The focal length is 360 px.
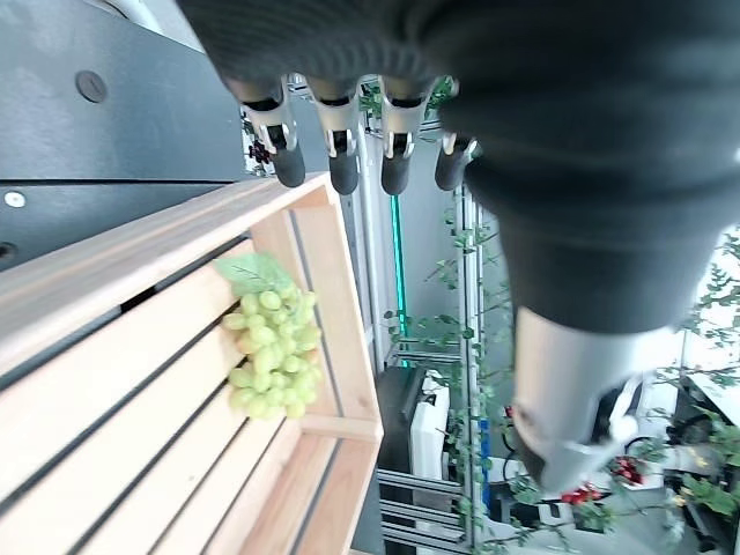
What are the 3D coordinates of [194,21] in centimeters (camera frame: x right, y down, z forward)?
(-3.6, -5.4, 7.1)

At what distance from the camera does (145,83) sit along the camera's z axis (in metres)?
0.301

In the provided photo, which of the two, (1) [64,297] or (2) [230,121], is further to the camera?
(2) [230,121]

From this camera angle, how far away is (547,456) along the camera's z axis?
0.251 feet

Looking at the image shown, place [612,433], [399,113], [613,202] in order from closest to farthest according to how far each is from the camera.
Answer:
[613,202] → [612,433] → [399,113]

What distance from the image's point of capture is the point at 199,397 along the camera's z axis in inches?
12.42

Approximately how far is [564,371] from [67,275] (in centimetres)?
21.3

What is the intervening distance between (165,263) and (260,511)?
13.61 inches

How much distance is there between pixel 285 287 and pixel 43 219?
195mm

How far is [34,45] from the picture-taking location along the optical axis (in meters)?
0.222

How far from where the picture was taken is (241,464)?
0.358 m

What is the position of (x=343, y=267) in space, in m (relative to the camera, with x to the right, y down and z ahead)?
(-0.037, -0.033, 0.390)

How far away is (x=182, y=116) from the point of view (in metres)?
0.336

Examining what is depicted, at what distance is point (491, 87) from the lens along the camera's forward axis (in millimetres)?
51

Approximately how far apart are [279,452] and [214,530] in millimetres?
107

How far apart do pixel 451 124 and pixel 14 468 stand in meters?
0.291

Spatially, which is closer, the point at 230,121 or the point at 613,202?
the point at 613,202

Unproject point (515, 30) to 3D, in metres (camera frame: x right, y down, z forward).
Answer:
(0.017, -0.033, 0.044)

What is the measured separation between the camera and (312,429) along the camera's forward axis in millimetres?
493

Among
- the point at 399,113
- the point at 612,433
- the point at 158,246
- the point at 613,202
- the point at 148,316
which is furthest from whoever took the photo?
the point at 148,316

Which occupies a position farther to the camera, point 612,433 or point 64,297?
point 64,297

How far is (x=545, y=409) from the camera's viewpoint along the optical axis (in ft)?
0.234

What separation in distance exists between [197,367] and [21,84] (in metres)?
0.221
